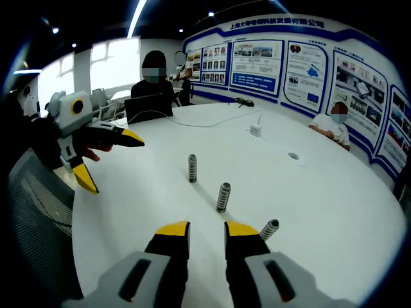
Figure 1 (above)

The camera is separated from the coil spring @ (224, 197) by 188 mm.
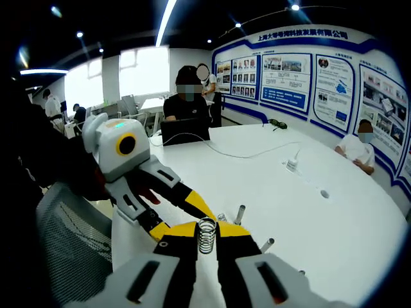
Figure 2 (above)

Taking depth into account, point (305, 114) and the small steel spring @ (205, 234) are 2407 mm apart.
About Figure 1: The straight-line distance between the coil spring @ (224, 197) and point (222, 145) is 233 mm.
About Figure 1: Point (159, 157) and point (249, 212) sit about 246 mm from each other.
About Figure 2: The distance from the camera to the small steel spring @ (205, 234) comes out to 106 mm.
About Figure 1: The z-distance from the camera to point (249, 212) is 208 mm.
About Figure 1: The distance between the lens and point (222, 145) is 399 mm.
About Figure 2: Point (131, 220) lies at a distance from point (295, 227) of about 321 mm.
